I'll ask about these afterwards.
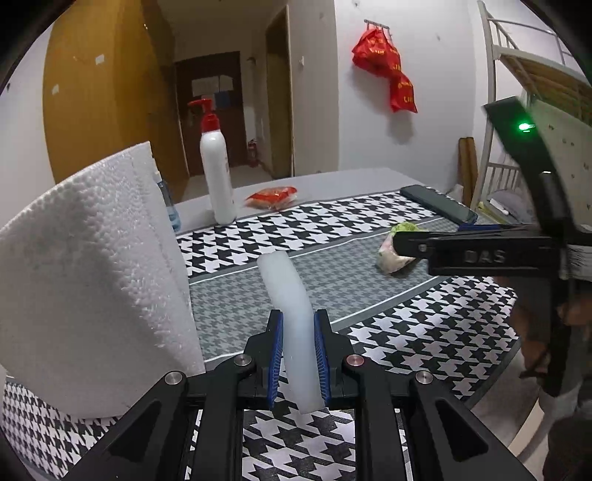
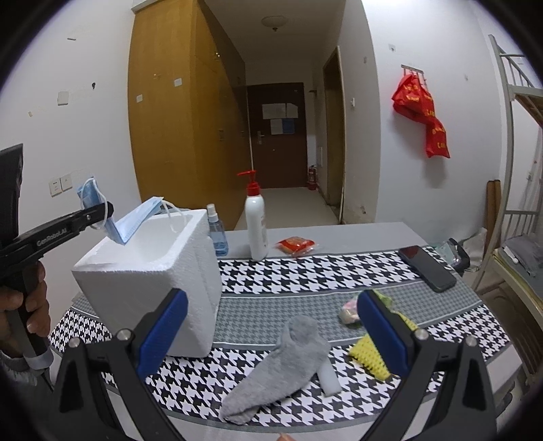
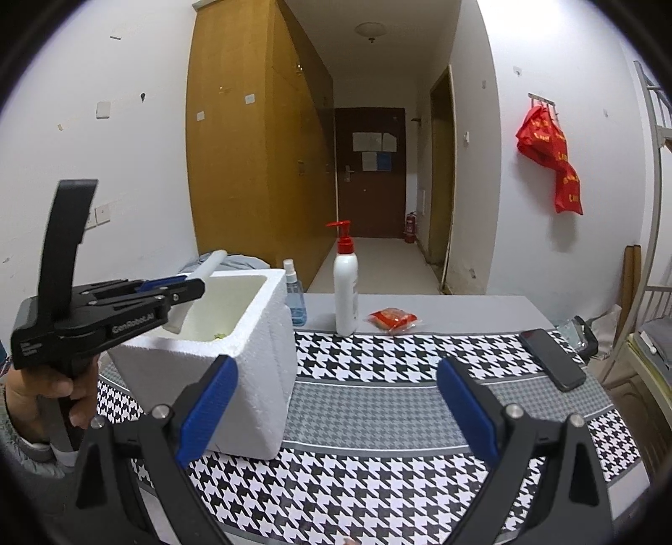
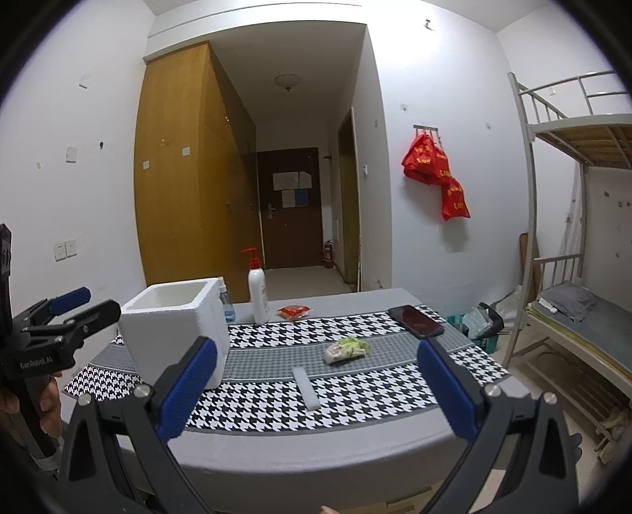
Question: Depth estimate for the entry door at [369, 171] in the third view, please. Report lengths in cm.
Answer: 354.9

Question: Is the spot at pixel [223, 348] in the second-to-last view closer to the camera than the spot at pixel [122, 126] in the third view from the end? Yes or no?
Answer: yes

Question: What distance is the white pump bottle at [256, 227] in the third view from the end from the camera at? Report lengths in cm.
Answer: 44.1

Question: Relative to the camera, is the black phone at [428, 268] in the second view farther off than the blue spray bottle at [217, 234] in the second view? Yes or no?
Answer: no

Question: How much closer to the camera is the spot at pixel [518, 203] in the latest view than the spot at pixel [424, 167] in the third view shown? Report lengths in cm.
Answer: 134.9

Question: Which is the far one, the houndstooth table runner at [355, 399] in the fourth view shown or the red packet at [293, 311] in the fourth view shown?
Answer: red packet

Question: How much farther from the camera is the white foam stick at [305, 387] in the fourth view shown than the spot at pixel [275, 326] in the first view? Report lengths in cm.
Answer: 25.9

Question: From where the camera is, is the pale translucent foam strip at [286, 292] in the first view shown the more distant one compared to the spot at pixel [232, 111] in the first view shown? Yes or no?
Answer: no

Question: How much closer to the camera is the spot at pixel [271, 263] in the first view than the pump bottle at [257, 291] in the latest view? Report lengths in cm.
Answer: 44.5

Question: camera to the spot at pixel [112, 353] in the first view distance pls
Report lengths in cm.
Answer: 8.1

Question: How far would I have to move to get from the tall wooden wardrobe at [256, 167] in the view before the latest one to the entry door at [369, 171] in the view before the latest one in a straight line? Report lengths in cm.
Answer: 263.3

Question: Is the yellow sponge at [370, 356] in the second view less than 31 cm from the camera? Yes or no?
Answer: yes

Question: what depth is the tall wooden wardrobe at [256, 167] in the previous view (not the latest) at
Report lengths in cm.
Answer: 131.5

